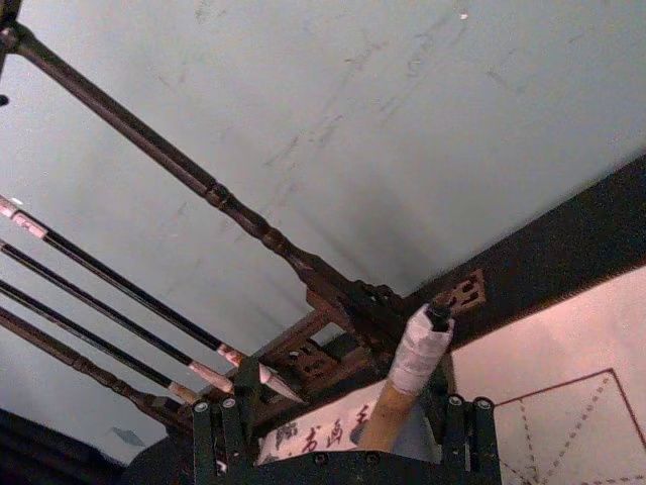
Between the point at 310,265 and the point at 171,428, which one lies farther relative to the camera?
the point at 171,428

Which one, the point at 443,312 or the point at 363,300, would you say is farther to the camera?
the point at 363,300

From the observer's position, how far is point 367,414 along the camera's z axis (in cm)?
32.4

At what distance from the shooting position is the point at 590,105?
0.264 meters

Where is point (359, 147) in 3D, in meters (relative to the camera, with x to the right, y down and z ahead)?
(0.031, -0.076, 0.313)

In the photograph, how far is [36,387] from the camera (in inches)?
28.18

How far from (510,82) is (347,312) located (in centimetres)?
18.7

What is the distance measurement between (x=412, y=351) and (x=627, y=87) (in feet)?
0.802

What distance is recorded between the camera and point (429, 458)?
18.4cm

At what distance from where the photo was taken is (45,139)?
36.6 cm

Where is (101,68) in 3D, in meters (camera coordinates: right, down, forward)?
(-0.173, -0.138, 0.310)

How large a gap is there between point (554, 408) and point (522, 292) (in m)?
0.087

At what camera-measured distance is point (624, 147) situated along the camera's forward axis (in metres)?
0.275

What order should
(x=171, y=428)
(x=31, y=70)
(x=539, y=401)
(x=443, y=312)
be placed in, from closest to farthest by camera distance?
(x=443, y=312) < (x=539, y=401) < (x=31, y=70) < (x=171, y=428)

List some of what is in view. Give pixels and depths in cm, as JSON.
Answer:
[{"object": "brush", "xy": [409, 379], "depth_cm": 14.0}]

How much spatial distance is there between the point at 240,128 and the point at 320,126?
66 millimetres

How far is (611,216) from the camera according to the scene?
25.9cm

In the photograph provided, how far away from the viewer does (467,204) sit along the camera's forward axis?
32.7 cm
